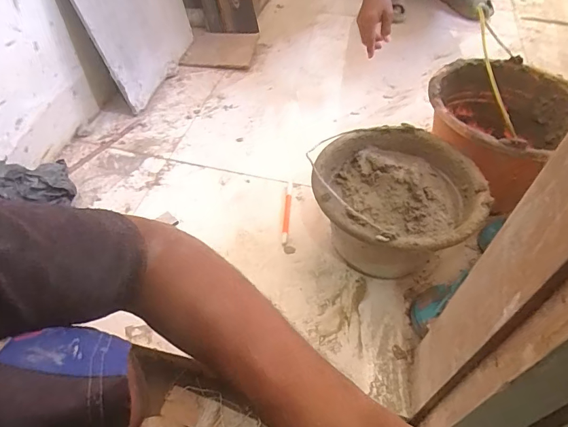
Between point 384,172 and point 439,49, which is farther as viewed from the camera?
point 439,49

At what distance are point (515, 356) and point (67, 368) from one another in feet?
1.05

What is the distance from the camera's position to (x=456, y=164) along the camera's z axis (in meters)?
0.66

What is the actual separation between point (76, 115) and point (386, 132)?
2.166 feet

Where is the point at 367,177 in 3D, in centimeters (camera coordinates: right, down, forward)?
(13.3, -5.8, 66.2)

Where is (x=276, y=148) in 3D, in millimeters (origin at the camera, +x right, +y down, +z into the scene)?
(-18, -146, 929)

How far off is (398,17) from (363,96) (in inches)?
15.03

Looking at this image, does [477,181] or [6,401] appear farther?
[477,181]

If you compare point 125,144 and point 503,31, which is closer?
point 125,144

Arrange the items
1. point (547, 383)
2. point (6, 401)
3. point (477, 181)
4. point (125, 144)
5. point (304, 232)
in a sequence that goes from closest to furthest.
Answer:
point (6, 401) < point (547, 383) < point (477, 181) < point (304, 232) < point (125, 144)

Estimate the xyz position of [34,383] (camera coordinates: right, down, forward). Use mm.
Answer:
(-137, 94, 228)

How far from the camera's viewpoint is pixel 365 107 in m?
1.01

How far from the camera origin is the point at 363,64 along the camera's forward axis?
1113 millimetres

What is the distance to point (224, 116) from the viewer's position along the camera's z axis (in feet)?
3.18

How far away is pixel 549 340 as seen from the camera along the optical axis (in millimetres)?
280

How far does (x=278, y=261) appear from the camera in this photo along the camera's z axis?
0.71 m

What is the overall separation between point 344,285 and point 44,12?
717mm

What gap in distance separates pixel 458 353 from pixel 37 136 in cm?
80.5

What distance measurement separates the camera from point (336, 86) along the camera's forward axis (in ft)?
3.58

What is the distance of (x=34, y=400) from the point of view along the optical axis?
0.732 ft

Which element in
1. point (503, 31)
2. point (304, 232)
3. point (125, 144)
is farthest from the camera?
point (503, 31)

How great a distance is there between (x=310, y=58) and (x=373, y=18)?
0.25 m

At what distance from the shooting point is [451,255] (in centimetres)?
71.0
